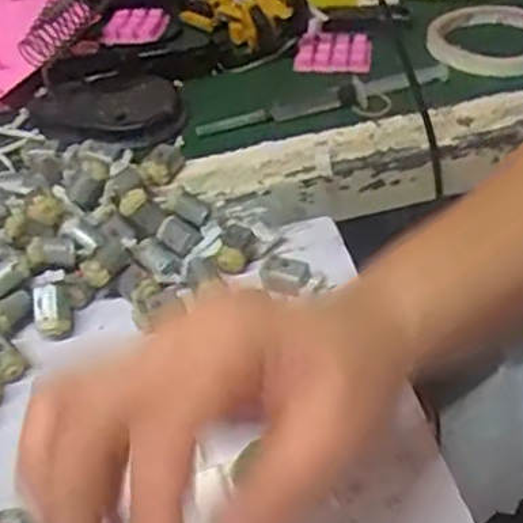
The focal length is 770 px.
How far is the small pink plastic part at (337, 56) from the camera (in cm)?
61.5
